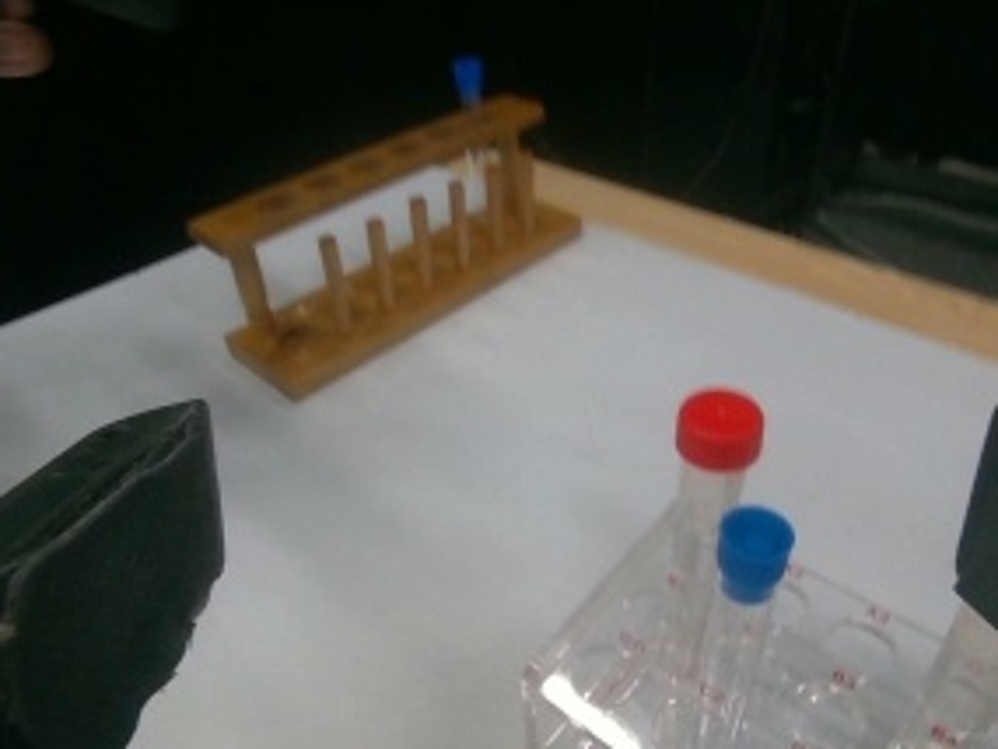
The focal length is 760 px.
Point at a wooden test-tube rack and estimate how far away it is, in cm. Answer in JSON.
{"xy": [302, 344], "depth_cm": 41.9}
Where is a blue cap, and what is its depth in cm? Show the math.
Position in the image: (754, 540)
Edge pixels: (756, 509), (756, 600)
Size in pixels = 600 - 509 = 91 px
True size ≈ 2.1 cm
Distance from the camera = focal length * true size / size in pixels = 760 * 2.1 / 91 = 17.5 cm
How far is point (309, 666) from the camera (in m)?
0.279
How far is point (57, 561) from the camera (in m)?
0.059
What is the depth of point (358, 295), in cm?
44.9
